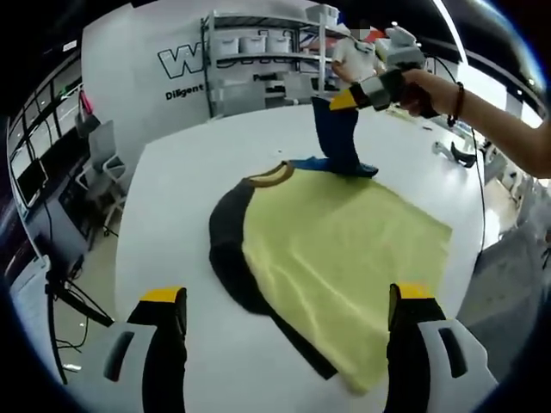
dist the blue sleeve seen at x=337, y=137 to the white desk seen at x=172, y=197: 385 millimetres
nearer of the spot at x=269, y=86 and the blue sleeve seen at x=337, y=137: the blue sleeve seen at x=337, y=137
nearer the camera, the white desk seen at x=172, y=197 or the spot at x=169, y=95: the white desk seen at x=172, y=197
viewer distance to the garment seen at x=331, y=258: 256 millimetres
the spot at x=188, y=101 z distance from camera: 1926 millimetres
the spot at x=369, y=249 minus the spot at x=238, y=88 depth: -1364 millimetres
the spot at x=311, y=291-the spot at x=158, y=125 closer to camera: the spot at x=311, y=291
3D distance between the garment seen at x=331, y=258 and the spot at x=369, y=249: 67 millimetres
